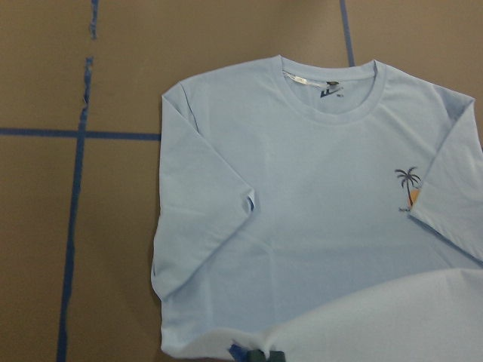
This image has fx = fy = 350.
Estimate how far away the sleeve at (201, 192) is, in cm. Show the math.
True size: about 12.3 cm
Edges: (160, 190), (253, 196)
Apparent size = sqrt((253 - 160)^2 + (196 - 190)^2) = 93 px
Depth = focal length * true size / apparent size = 350 * 12.3 / 93 = 46.3 cm
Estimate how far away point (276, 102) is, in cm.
51.8
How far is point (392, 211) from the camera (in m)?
0.505
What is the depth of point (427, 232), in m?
0.504
